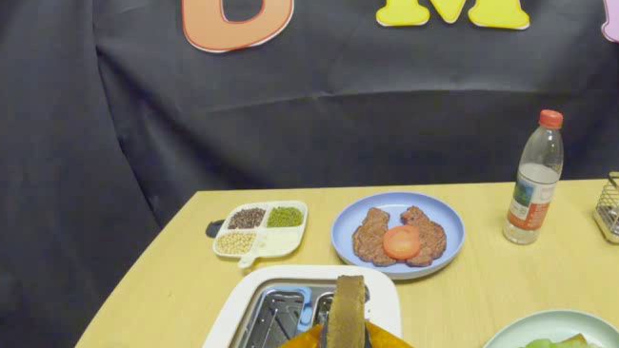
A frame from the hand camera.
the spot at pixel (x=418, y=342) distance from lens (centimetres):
28.3
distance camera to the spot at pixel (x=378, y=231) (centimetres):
46.5
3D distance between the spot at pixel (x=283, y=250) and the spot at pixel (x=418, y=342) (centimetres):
26.0
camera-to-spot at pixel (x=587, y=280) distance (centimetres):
26.9
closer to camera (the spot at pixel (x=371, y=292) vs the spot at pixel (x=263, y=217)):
spot at pixel (x=371, y=292)
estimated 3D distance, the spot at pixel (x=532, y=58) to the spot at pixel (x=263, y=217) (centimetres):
71.9
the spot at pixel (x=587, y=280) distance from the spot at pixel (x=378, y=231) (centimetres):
34.7
